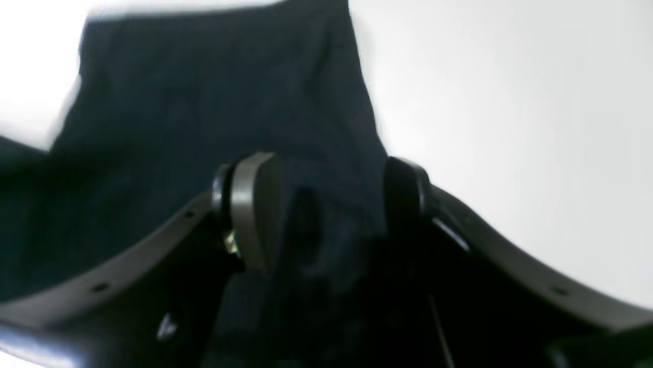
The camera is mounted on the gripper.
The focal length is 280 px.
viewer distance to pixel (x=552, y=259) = 188 mm
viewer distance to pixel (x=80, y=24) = 194 mm
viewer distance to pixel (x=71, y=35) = 192 mm
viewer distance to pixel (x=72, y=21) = 194 mm
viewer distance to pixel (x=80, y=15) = 195 mm
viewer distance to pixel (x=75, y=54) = 189 mm
